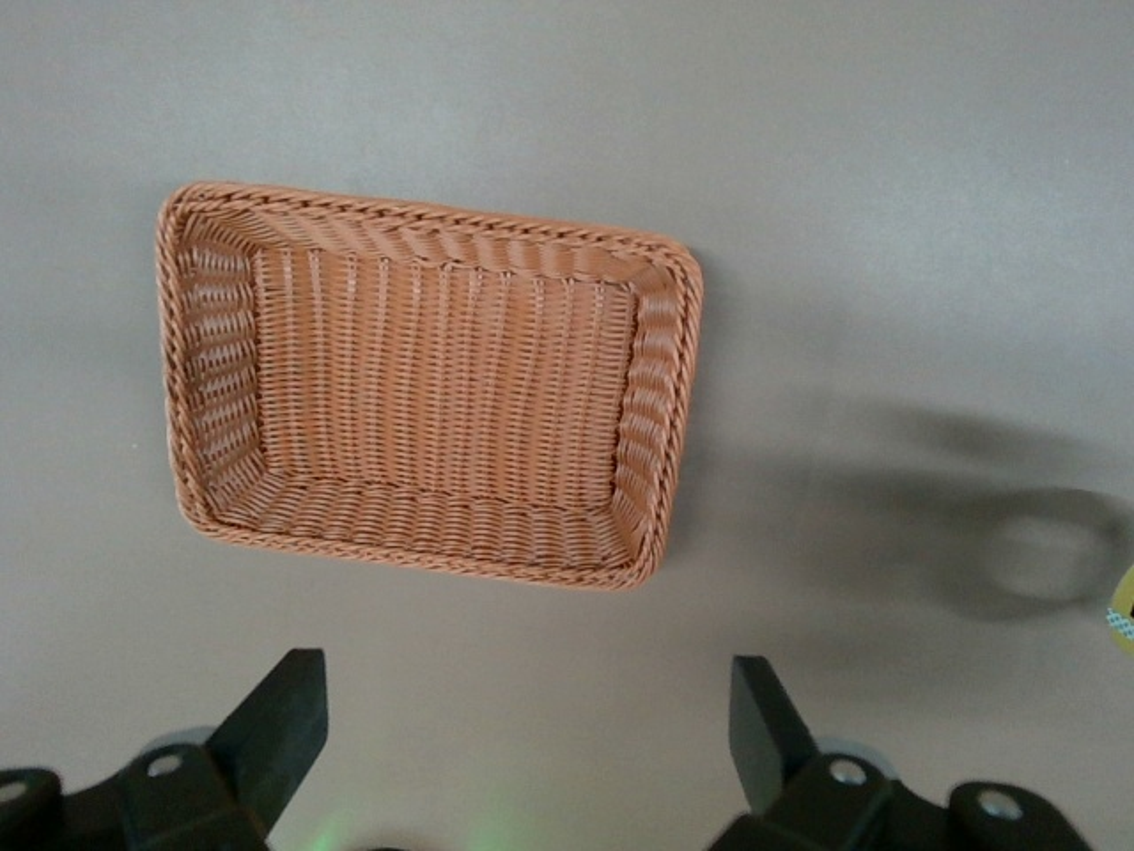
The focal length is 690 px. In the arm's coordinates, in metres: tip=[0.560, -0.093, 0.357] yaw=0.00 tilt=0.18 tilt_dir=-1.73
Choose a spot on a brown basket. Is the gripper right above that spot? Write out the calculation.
Brown basket: at (422, 385)
Where the gripper would land: (571, 392)
Gap right in the picture ~ -0.111 m
Gap up in the picture ~ 0.007 m
Picture right, in the arm's axes = (cos(yaw), sin(yaw)) = (cos(0.00), sin(0.00)) = (1.000, 0.000)
Picture up, in the arm's axes = (-sin(yaw), cos(yaw)) = (0.000, 1.000)
Move = gap right * picture right + gap up * picture up = -0.111 * (1.000, 0.000) + 0.007 * (0.000, 1.000) = (-0.111, 0.007) m
New position = tip + move = (0.560, -0.093) + (-0.111, 0.007) = (0.449, -0.086) m
Distance to move = sqrt((-0.111)**2 + 0.007**2) = 0.111 m
Lined up (within 0.02 m)? 0.111 >= 0.02, so no
